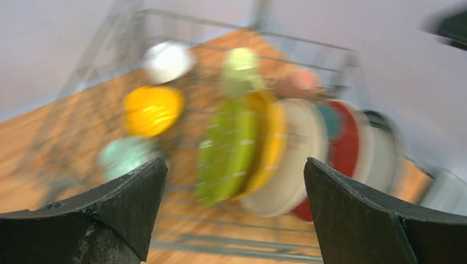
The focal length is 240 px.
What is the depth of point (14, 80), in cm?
47.3
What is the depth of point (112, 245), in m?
0.084
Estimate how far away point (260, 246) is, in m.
0.449
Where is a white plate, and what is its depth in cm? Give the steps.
Position in the image: (281, 194)
Endpoints: (267, 216), (312, 104)
Span in the image = √((312 - 267)² + (216 - 104)²) = 121 px
Actual span ≈ 18.8 cm
Depth = focal length · actual span / span in the image = 240 · 18.8 / 121 = 37.3 cm
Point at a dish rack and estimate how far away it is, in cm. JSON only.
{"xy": [219, 229], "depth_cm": 45.5}
